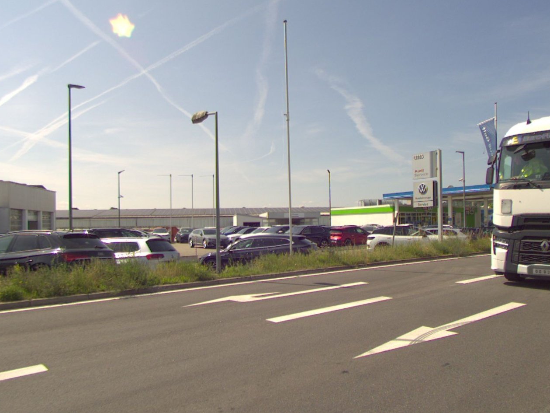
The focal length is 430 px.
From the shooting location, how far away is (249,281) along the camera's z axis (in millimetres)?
10269

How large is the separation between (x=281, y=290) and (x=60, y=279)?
14.4 feet

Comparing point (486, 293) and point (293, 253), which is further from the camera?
point (293, 253)

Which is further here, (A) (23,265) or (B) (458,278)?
(B) (458,278)

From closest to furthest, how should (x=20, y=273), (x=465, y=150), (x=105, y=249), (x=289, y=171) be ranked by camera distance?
(x=20, y=273) < (x=105, y=249) < (x=289, y=171) < (x=465, y=150)

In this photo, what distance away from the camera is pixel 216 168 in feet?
36.1

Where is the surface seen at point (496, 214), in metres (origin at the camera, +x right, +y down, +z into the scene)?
(5.23, 0.18, 10.49)

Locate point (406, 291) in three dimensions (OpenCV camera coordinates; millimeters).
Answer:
(2717, 1694, 9083)

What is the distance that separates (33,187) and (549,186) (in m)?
61.3

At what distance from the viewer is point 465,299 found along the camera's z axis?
8.24 meters

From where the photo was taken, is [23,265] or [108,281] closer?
[23,265]

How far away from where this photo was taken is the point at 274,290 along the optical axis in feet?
29.9

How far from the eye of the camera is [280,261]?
12191 millimetres

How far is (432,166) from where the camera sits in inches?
824

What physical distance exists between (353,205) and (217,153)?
56560mm

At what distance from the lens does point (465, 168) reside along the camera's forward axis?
1642 inches

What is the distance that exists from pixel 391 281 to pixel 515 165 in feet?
14.4

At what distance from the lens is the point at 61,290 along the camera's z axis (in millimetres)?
7921

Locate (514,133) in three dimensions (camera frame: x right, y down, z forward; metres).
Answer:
(5.56, -1.62, 10.40)

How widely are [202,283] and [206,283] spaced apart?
13cm

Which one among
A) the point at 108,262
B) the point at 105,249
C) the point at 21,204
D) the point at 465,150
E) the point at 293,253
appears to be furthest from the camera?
the point at 21,204

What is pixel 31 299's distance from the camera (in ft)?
24.3

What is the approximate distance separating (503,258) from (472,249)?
31.4 feet
